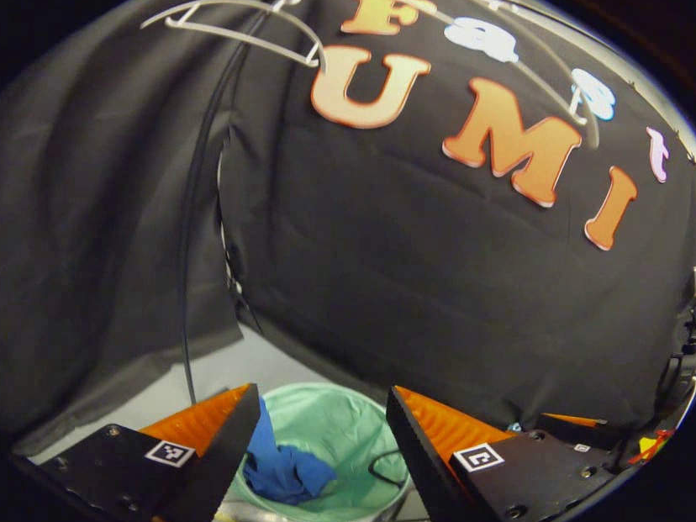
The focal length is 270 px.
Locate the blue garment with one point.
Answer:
(284, 475)

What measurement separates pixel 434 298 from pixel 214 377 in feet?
2.560

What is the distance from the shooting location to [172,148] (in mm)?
553

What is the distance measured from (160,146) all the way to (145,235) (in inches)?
11.03

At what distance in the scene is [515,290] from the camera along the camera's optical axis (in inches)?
27.14

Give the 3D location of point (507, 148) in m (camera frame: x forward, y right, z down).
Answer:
(0.555, 0.421, -0.339)

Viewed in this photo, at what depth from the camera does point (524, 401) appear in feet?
2.644

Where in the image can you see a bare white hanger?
[238,23]

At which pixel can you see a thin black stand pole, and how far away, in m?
(185, 245), 0.388 m

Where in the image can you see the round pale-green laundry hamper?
[343,416]

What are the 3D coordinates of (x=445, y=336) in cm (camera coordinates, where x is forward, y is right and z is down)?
(81.3, 32.8, 27.8)

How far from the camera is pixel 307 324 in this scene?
0.941m

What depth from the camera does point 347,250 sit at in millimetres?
785

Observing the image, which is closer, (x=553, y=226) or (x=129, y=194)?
(x=129, y=194)

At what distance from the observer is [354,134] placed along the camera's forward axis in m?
0.647

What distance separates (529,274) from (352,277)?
0.545 meters

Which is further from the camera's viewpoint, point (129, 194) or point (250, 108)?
point (250, 108)

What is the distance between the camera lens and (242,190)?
791 millimetres

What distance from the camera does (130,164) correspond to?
1.468 ft

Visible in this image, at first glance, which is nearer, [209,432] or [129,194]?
[209,432]

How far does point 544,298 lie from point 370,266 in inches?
22.41
